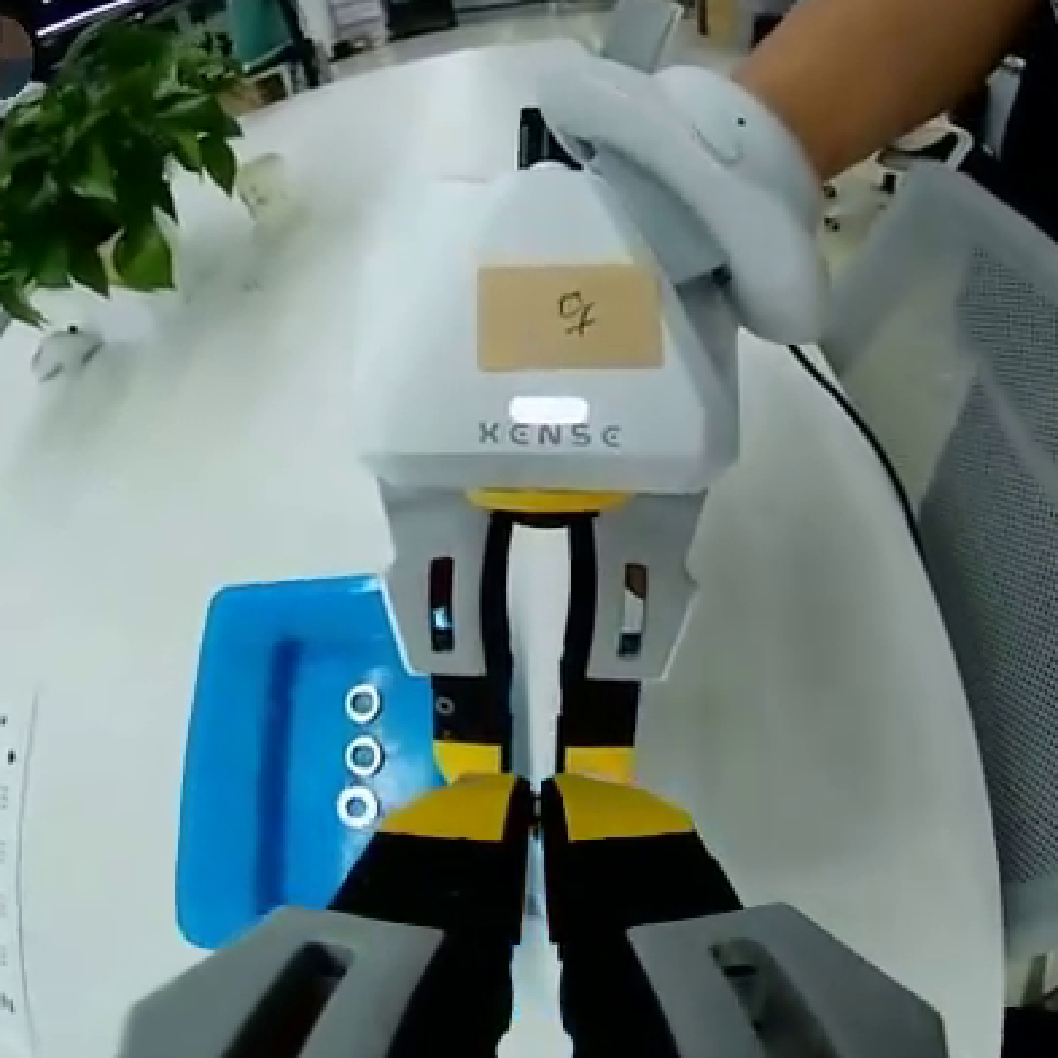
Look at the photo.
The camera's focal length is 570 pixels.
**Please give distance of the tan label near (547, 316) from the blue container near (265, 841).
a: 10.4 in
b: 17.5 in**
a

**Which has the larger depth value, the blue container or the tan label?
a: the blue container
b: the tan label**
a

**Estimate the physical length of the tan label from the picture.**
1.0 in

